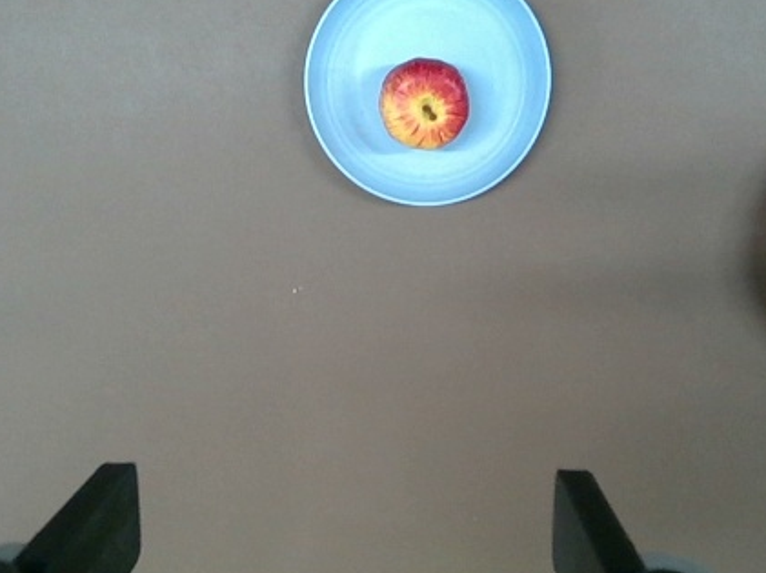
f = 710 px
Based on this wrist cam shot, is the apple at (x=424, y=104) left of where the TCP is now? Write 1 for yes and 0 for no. 0
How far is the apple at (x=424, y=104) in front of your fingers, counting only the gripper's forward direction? approx. 38.0 cm
